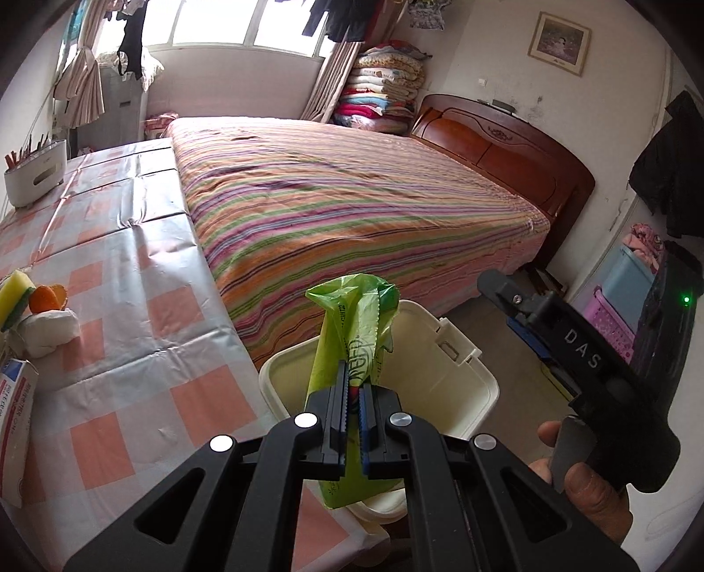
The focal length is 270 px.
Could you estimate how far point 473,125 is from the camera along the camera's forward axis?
1.753 metres

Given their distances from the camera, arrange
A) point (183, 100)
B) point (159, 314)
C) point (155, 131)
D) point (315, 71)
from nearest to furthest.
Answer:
point (159, 314) < point (155, 131) < point (183, 100) < point (315, 71)

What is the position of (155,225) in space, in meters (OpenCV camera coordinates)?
(-0.292, -0.108, 0.314)

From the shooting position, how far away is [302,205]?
446 millimetres

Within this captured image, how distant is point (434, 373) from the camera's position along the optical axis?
0.329m

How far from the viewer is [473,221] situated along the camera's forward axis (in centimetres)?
72.4

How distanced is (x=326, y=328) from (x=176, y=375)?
0.155 metres

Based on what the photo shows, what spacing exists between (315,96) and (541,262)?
2.648m

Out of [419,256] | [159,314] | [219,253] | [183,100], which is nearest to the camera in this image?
[159,314]

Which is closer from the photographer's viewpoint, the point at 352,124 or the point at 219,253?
the point at 219,253

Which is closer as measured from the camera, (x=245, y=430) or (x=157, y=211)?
(x=245, y=430)

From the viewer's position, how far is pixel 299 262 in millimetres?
358

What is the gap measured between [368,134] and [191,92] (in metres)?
1.730

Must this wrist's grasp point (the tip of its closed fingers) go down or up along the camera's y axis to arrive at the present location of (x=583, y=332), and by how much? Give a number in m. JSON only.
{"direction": "up", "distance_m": 0.020}

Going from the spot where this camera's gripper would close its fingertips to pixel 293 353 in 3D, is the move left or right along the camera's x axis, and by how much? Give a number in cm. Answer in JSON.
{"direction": "left", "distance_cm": 5.1}

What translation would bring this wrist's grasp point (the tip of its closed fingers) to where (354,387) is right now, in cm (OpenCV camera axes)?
(0.1, 0.0, -2.8)

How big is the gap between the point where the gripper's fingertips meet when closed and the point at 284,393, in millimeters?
125

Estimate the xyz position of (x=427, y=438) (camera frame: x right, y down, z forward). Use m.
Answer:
(0.021, 0.039, 0.067)

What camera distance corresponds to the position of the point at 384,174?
781mm

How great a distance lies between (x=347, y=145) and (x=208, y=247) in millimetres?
889

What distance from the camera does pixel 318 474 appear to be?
0.208 feet

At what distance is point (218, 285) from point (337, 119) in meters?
2.759

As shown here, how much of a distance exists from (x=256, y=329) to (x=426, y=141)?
7.762ft

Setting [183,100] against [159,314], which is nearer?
[159,314]

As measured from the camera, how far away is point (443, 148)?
1949mm

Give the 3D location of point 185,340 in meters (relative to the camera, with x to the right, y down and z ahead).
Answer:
(-0.151, 0.038, 0.210)

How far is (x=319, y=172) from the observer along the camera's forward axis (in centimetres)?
59.9
